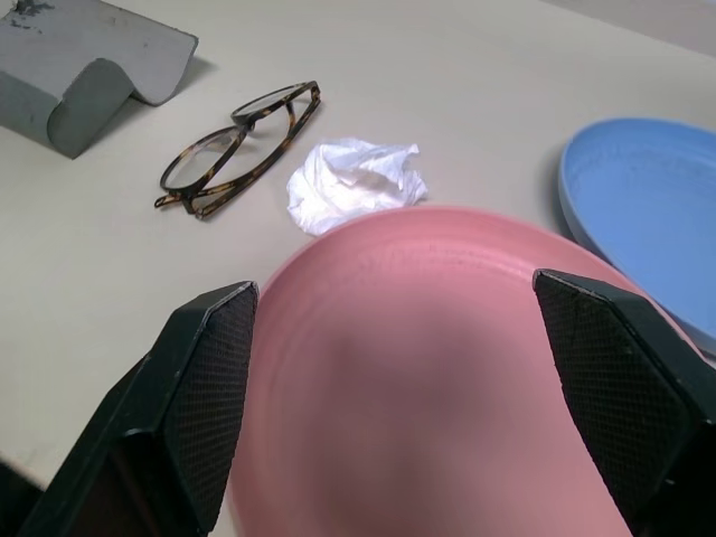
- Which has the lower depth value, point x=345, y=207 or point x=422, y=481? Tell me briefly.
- That's point x=422, y=481.
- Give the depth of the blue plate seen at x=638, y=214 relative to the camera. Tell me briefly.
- Depth: 27 centimeters.
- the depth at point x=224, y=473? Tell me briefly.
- Depth: 8 centimeters.
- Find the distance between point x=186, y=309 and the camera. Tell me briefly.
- I'd say 8 centimeters.
